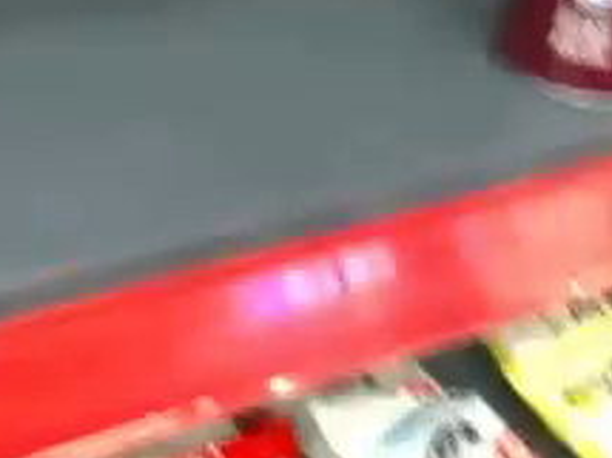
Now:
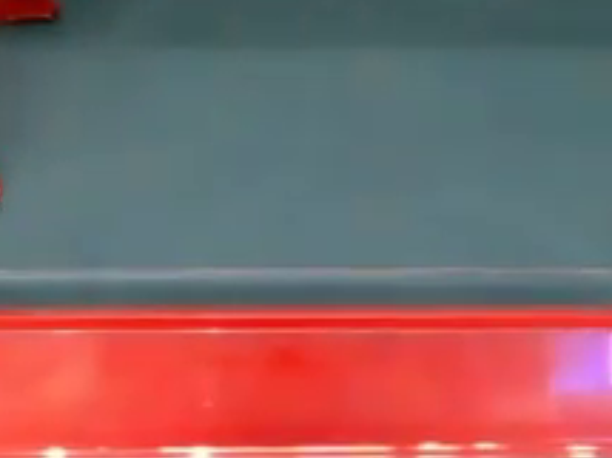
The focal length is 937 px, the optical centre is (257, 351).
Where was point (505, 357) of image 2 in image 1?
[67, 356]
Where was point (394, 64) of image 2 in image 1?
out of view
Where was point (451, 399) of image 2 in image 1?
[29, 412]
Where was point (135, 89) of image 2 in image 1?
out of view
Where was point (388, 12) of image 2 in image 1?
out of view
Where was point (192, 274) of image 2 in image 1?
out of view
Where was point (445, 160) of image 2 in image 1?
out of view
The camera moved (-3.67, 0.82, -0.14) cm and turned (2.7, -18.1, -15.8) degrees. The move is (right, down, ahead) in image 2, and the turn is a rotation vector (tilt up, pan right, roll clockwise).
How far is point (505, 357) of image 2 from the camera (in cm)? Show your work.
Match in image 1: (67, 356)
Lens distortion: small
With the camera's turn undone = (67, 356) rotated by (-2.7, 18.1, 15.8) degrees = (362, 389)
Shift in x = 362 − 505 = -143 px
Pixels from centre = 362 − 257 = 105 px
Depth = (focal length × move right − pixels from centre × move ahead) / shift = (937 × (-3.67) − 105 × (-0.14)) / (-143) = (-3438.79 − (-14.7)) / (-143) = -3424.09 / (-143) = 23.9 cm
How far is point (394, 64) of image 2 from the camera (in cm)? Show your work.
Match in image 1: out of view, so can't triangulate
Estimated depth ≈ 32.6 cm
